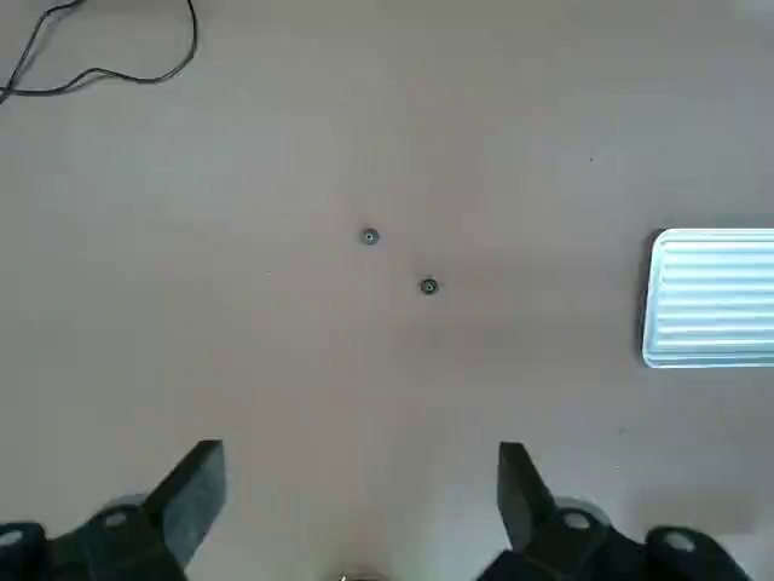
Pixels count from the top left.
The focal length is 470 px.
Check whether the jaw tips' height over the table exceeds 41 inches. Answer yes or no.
No.
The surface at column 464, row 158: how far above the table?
Roughly 0.0 inches.
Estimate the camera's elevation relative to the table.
Roughly 24.7 inches.
